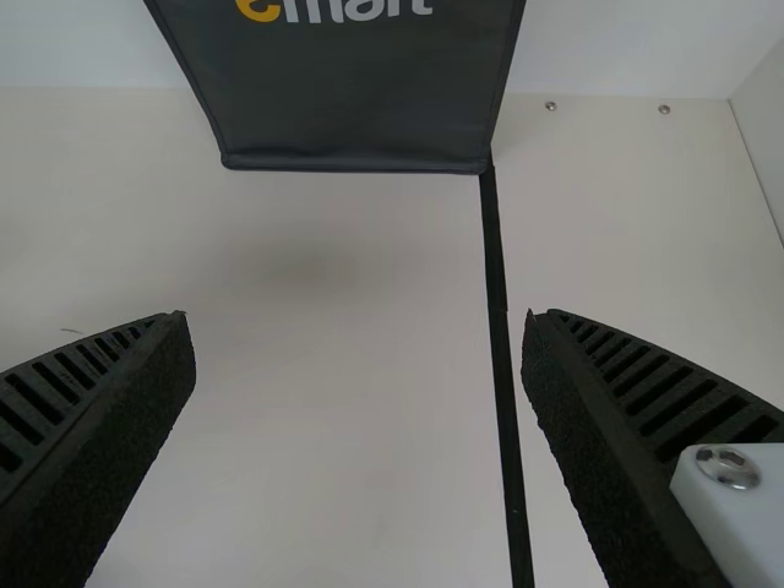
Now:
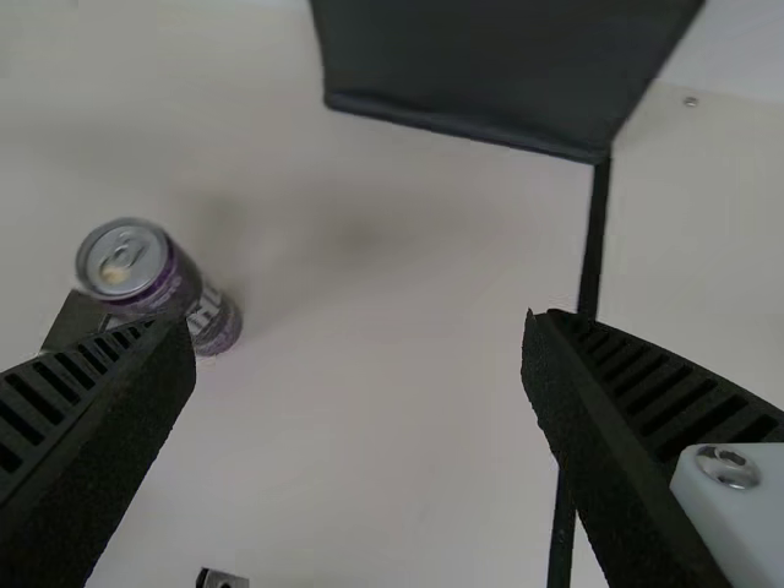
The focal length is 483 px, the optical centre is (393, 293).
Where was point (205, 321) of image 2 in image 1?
hidden
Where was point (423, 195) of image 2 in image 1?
[329, 231]
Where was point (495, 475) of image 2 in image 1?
[443, 474]
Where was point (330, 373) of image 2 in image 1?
[269, 412]
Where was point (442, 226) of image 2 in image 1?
[352, 254]
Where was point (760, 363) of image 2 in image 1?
[656, 317]
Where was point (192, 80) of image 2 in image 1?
[93, 166]
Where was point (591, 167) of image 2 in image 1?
[476, 177]
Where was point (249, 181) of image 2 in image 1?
[162, 250]
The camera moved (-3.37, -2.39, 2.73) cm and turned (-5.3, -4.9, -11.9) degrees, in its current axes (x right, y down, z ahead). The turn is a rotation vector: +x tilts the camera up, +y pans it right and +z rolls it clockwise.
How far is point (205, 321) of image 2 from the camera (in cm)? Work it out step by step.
Same point in image 1: hidden, so can't triangulate
Estimated depth ≈ 36.6 cm
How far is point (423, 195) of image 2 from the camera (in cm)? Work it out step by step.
Same point in image 1: (329, 231)
Lens distortion: small
With the camera's turn undone = (329, 231) rotated by (5.3, 4.9, 11.9) degrees = (389, 178)
Parallax in x = 389 − 423 = -34 px
Pixels from centre = 389 − 393 = -4 px
Depth = (focal length × move right − pixels from centre × move ahead) / parallax = (483 × (-3.37) − (-4) × 2.73) / (-34) = (-1627.71 − (-10.92)) / (-34) = -1616.79 / (-34) = 47.6 cm
